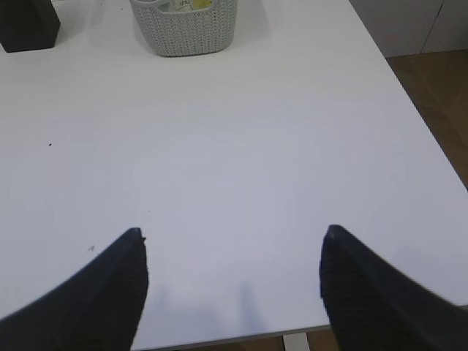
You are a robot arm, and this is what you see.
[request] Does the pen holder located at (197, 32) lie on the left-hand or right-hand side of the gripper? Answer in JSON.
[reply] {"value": "left"}
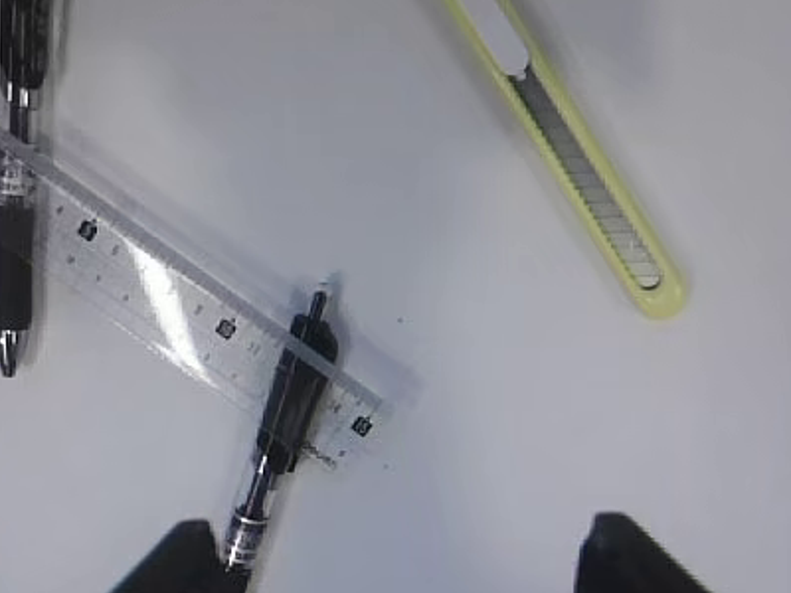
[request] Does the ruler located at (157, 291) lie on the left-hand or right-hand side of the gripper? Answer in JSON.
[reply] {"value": "left"}
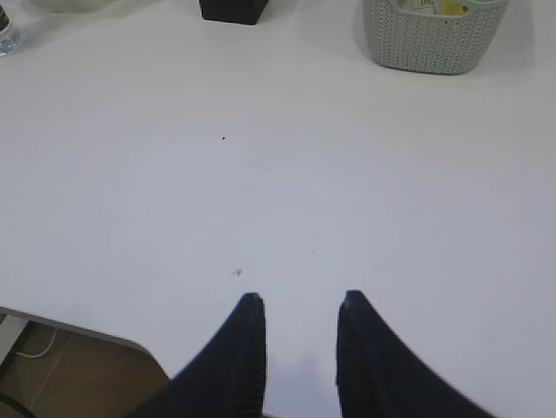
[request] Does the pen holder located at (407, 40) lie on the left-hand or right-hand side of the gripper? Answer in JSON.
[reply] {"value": "right"}
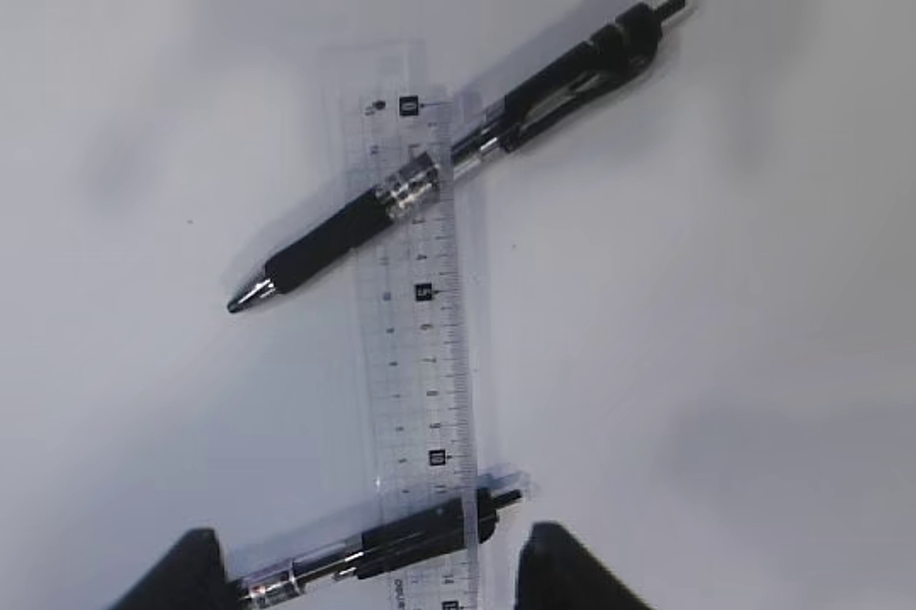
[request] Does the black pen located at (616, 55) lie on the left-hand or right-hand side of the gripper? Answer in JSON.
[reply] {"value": "right"}
